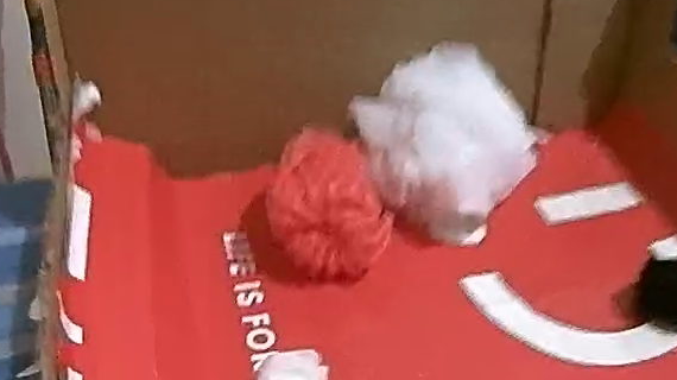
Which way along the image's horizontal axis does the black pom-pom need to go to meet the red yarn ball? Reply with left or right. left
Is the red yarn ball narrow enough to fit in the gripper, which opens to 130 millimeters? yes
Picture-wise, does getting the black pom-pom to the red yarn ball require moving it down or up? up
